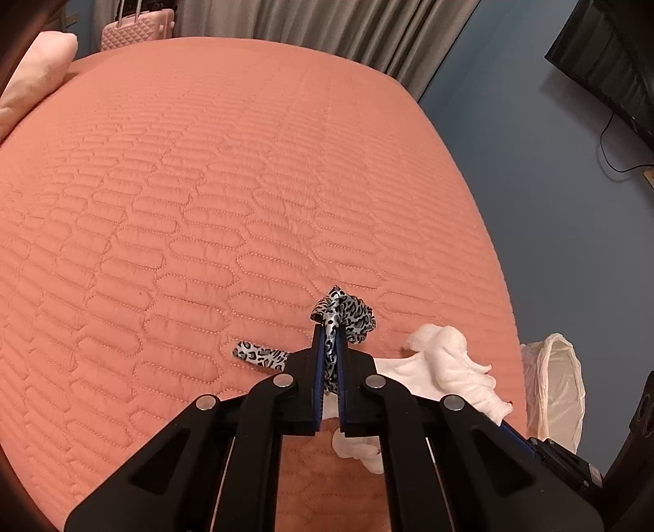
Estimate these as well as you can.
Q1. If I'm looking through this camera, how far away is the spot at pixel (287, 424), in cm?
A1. 6.3

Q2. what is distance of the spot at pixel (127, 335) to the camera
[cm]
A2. 13.6

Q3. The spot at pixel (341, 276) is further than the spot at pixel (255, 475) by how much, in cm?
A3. 18.1

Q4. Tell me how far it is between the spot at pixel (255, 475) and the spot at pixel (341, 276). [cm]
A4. 18.7

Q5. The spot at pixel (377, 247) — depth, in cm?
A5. 25.3

